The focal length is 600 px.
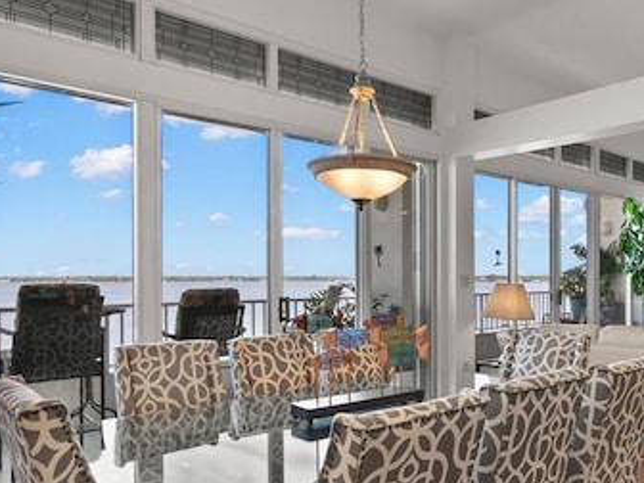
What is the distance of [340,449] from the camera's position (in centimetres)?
137

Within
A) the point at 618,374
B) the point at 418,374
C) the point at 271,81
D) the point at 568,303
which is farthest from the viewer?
the point at 568,303

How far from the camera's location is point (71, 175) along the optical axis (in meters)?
4.01

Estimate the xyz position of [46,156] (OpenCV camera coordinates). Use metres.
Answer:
(-1.73, -0.53, 3.91)

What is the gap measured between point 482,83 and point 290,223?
281cm

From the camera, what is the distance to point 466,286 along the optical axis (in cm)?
584

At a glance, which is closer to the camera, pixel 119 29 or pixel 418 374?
pixel 119 29

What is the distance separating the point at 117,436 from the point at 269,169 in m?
2.56

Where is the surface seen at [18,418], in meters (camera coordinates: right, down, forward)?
(-0.77, 0.45, 1.53)

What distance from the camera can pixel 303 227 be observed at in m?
4.98

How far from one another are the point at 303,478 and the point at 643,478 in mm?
2843

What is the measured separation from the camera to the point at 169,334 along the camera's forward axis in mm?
4267

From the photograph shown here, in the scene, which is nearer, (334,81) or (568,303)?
(334,81)

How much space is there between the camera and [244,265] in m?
4.62

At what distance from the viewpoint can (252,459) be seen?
7.52 feet

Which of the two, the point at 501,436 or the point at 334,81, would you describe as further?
the point at 334,81

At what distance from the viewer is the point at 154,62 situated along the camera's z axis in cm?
403

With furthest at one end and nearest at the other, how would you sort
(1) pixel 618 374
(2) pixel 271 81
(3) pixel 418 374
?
(3) pixel 418 374
(2) pixel 271 81
(1) pixel 618 374

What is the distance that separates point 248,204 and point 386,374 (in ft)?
6.80

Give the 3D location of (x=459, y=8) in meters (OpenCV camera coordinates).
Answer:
(1.18, -1.98, 5.25)

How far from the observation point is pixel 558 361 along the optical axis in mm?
3581

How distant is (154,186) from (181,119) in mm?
583

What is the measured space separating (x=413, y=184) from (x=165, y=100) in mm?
2691
